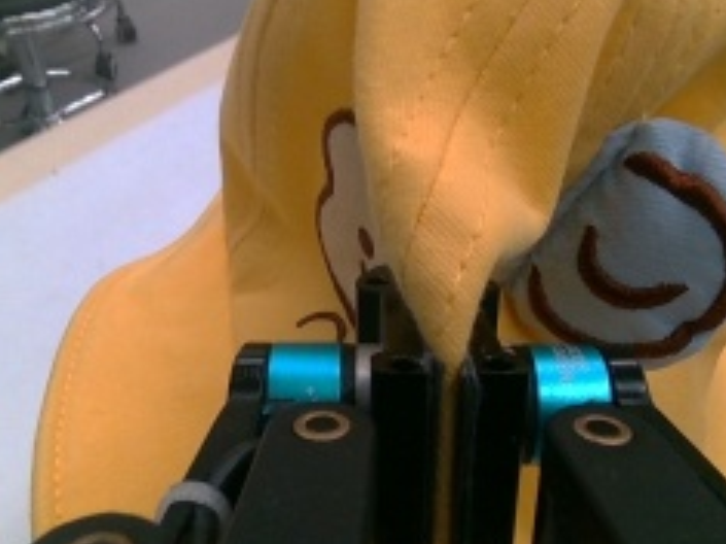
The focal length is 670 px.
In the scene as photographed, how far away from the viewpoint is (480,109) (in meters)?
0.086

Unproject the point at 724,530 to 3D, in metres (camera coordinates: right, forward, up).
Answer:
(0.031, 0.057, -0.022)

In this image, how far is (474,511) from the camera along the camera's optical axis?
85 millimetres

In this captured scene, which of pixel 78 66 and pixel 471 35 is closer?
pixel 471 35

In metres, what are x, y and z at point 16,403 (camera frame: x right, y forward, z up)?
(-0.169, 0.322, -0.064)

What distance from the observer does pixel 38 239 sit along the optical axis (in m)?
0.401

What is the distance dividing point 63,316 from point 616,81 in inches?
13.35

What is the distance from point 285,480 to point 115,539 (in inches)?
0.62

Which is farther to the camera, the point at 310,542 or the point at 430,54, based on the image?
the point at 430,54

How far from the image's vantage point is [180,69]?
1.923ft

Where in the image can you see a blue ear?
[653,248]

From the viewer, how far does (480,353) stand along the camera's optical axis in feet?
0.284

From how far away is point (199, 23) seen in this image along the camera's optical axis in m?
1.946

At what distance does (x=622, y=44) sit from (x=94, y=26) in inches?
73.31

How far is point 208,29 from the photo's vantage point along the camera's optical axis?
75.96 inches

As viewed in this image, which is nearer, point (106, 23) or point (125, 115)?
point (125, 115)

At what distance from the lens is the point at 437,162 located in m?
0.084

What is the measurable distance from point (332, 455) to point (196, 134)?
0.451 metres
